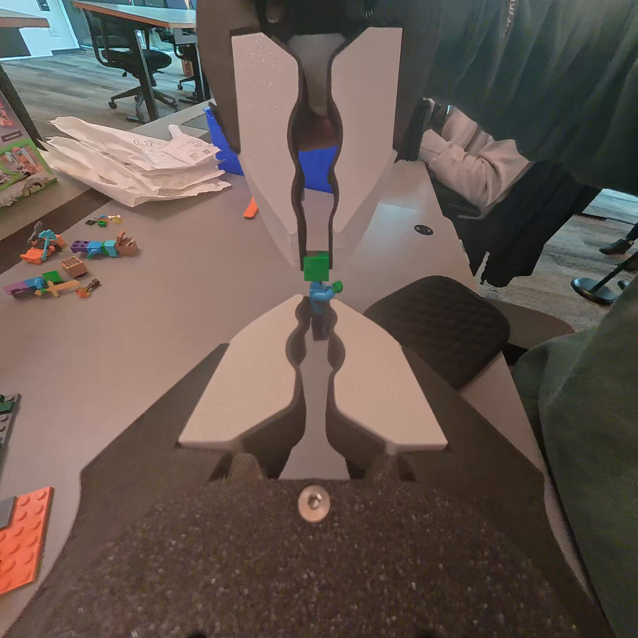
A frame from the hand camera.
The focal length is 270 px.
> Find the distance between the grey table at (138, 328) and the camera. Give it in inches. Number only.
10.5
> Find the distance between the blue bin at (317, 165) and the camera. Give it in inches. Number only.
19.6
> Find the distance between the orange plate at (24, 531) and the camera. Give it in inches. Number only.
6.3
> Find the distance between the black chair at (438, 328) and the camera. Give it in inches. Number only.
11.6
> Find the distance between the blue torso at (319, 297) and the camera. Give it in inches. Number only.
5.1
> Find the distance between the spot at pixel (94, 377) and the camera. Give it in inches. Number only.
9.0
